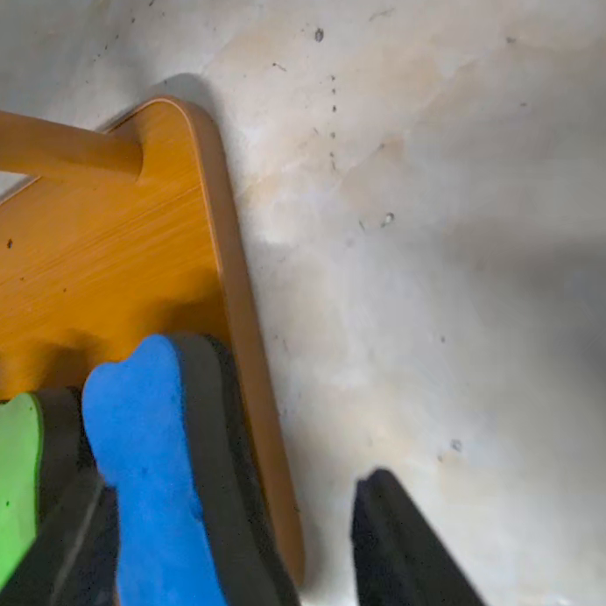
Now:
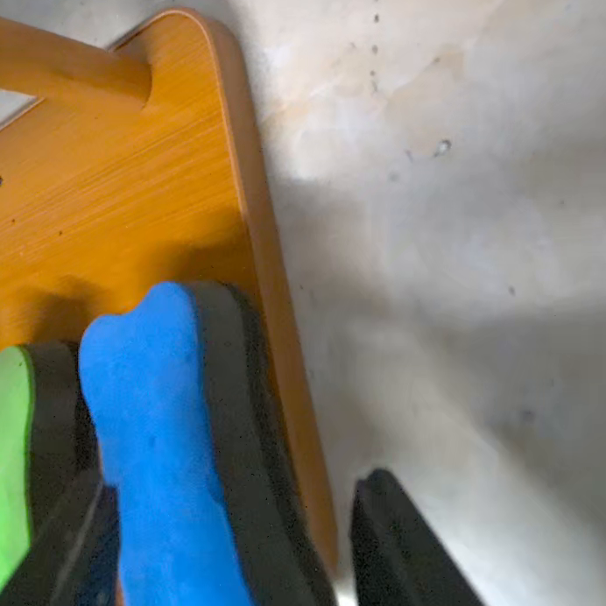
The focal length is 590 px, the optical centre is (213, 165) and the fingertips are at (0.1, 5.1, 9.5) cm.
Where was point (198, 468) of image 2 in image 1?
[183, 492]
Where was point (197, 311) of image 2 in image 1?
[181, 359]
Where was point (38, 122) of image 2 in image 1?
[45, 191]
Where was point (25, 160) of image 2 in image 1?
[33, 225]
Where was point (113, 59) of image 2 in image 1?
[110, 141]
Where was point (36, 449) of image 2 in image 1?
[44, 484]
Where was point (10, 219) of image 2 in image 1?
[18, 278]
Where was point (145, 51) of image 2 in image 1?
[137, 132]
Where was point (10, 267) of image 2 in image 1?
[18, 321]
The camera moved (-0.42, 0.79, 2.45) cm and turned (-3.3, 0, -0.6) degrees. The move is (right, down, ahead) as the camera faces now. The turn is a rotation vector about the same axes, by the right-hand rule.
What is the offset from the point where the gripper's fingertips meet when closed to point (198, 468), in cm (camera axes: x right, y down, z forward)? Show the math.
Match in image 1: (183, 492)
Lens distortion: small, but non-square pixels can throw off triangulation
Depth by eye ~ 10.8 cm
Right of the camera ~ -0.3 cm
Down from the camera ~ 5.2 cm
Offset = (right, down, depth) - fingertips = (-0.3, 5.2, 10.8) - (0.1, 5.1, 9.5) = (-0.4, 0.1, 1.3) cm
Would closing now pinch that exact spot? maybe
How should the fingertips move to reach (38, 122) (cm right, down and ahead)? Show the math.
Match in image 1: (45, 191)
Lens distortion: small, but non-square pixels can throw off triangulation
Depth by eye ~ 19.4 cm
Right of the camera = (x - centre x) * depth / focal length = (38 - 213) * 19.4 / 590 = -5.8 cm
Down from the camera = (y - centre y) * depth / focal length = (122 - 165) * 19.4 / 590 = -1.4 cm
Offset = (right, down, depth) - fingertips = (-5.8, -1.4, 19.4) - (0.1, 5.1, 9.5) = (-5.9, -6.5, 9.9) cm
Would closing now pinch that exact spot? no
